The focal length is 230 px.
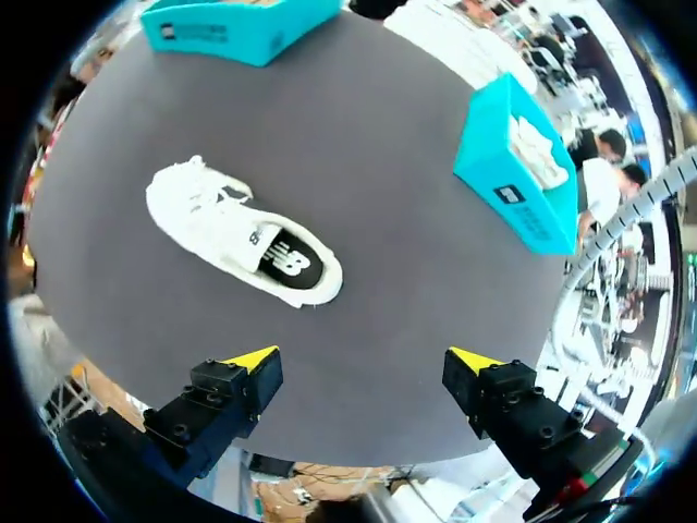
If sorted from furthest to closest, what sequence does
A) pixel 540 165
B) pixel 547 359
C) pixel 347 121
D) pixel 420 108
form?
pixel 547 359, pixel 540 165, pixel 420 108, pixel 347 121

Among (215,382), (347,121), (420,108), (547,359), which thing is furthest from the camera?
(547,359)

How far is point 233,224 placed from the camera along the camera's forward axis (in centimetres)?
20.4

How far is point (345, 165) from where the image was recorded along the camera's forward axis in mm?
325

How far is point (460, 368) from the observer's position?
0.09 meters

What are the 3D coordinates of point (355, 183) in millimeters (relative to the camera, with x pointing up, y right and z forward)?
(128, -13, 332)

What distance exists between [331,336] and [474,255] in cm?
31.5

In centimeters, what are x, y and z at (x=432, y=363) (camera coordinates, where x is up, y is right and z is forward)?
(-18.5, 13.3, 40.5)

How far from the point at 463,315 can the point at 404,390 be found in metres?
0.19

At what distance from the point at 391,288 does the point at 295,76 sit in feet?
1.33

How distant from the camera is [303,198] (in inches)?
12.04

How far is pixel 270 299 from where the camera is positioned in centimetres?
29.7

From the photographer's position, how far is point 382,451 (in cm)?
37.9

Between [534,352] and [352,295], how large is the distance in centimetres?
67.9

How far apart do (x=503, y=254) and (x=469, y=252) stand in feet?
0.41

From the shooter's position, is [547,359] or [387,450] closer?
[387,450]

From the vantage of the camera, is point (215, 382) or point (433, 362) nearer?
point (215, 382)

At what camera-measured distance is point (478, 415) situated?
0.07 metres

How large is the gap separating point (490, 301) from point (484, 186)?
0.815 feet

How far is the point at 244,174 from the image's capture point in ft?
0.90

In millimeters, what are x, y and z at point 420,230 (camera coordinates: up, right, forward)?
(64, 96, 377)

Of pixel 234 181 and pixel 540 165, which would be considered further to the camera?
pixel 540 165

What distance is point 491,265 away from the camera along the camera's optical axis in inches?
17.74
